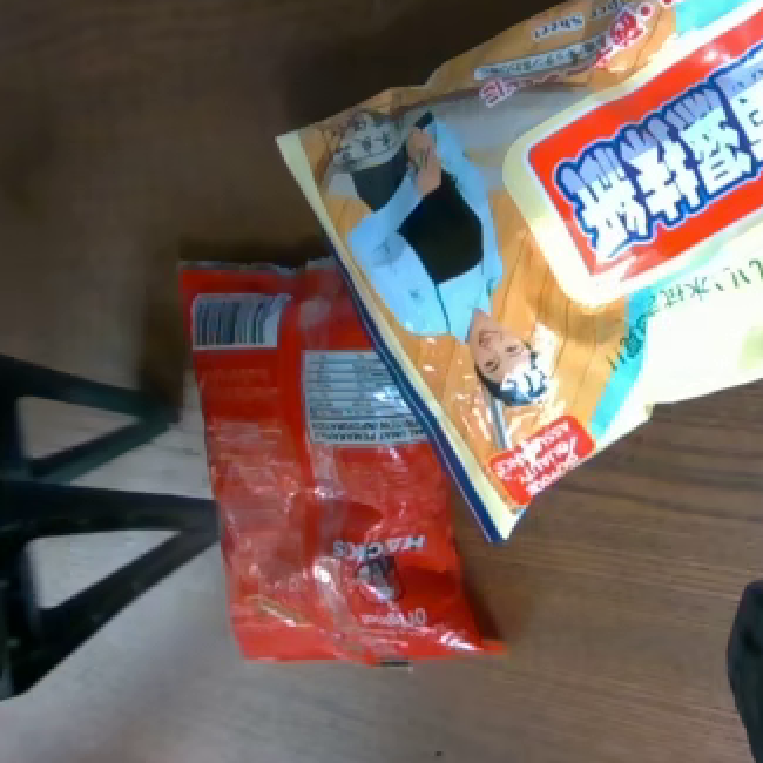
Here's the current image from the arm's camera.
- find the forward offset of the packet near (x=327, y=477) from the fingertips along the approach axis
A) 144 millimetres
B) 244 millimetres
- A
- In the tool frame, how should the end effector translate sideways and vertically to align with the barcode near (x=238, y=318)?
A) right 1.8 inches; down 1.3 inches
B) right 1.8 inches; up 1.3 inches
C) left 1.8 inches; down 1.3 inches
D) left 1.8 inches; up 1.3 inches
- C
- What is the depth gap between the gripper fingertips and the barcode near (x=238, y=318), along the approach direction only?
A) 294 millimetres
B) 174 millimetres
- B
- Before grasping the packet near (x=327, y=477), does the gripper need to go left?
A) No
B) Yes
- B
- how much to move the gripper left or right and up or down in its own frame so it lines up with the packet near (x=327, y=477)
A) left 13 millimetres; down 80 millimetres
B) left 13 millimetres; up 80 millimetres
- A
